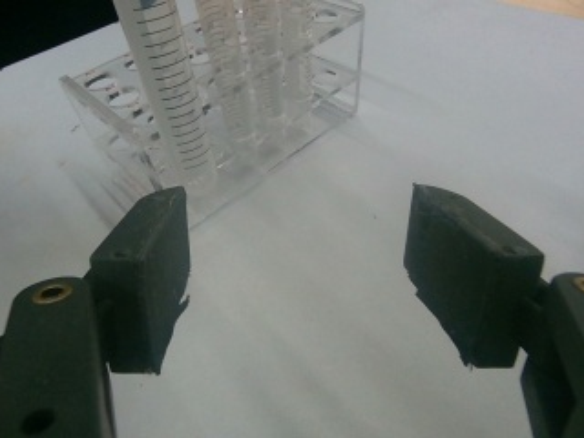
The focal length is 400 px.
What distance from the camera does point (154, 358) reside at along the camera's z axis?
0.249 ft

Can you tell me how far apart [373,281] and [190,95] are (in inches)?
4.91

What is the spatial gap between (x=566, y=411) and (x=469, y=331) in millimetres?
20

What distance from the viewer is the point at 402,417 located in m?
0.158

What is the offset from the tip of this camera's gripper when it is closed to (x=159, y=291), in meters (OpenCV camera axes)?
(-0.030, 0.008, -0.032)

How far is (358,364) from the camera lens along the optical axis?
6.76 inches

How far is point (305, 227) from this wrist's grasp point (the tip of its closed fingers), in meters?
0.108

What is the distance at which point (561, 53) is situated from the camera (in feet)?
1.029

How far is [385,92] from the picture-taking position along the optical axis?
298 mm

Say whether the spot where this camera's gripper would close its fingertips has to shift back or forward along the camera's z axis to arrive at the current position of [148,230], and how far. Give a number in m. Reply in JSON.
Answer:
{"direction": "back", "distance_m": 0.032}

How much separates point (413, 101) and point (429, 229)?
220 mm

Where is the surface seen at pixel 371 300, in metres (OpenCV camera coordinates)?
(0.037, 0.038, 0.191)

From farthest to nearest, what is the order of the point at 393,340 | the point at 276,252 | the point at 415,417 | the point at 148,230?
the point at 276,252 > the point at 393,340 > the point at 415,417 > the point at 148,230

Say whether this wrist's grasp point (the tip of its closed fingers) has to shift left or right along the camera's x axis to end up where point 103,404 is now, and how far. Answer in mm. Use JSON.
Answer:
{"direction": "left", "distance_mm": 27}

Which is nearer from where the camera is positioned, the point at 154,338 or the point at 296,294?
the point at 154,338

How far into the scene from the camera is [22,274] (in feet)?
0.693

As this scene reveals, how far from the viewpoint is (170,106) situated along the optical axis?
18.0 centimetres

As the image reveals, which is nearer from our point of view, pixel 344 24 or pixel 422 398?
pixel 422 398

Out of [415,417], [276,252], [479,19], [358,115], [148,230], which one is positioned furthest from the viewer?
[479,19]

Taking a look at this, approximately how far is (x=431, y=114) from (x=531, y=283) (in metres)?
0.225

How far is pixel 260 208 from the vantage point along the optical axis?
0.760 ft

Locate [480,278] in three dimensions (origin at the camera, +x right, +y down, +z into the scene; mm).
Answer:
(36, 11, 77)

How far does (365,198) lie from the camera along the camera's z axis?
0.232 m

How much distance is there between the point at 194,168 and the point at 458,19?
297 mm

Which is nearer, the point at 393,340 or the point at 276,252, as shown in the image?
the point at 393,340

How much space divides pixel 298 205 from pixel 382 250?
5.5 centimetres

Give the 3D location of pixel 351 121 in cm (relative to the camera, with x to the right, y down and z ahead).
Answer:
(4.1, -6.8, 27.8)
